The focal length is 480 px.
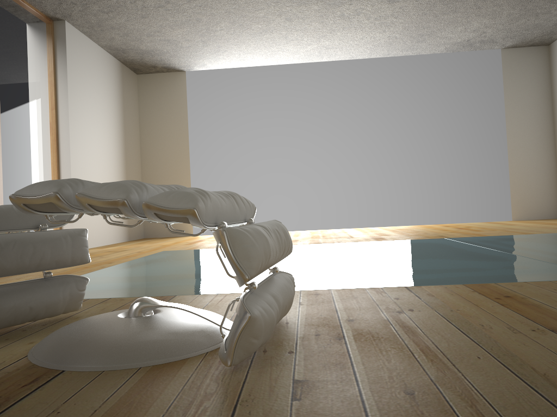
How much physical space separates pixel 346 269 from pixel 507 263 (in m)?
0.81

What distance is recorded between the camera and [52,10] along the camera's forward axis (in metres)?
4.86

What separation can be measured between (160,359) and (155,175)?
6.28m

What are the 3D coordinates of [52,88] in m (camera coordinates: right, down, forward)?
(-2.37, -1.11, 5.07)

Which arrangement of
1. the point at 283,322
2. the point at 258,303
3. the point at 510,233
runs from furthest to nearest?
1. the point at 510,233
2. the point at 283,322
3. the point at 258,303

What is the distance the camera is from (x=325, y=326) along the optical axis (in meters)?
1.34

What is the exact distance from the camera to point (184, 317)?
1294 mm

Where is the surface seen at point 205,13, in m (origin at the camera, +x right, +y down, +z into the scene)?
(-0.78, -1.92, 5.13)

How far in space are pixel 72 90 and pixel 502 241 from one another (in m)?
4.45

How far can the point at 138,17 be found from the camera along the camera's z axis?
513 cm

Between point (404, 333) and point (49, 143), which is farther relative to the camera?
point (49, 143)

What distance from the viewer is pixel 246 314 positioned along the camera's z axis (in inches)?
38.9

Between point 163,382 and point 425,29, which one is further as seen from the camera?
point 425,29

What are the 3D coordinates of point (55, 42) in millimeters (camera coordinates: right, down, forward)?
(-2360, -1613, 5109)

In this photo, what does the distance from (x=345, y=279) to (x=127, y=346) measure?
1240 mm

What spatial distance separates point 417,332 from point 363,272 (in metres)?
1.14

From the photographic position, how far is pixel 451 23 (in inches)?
227

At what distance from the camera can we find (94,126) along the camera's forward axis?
5.67 metres

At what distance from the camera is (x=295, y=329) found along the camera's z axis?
52.4 inches

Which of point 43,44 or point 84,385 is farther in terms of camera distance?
point 43,44

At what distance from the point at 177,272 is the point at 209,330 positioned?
156cm

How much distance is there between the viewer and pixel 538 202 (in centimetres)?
676

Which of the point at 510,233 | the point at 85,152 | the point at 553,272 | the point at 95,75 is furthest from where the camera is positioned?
the point at 95,75
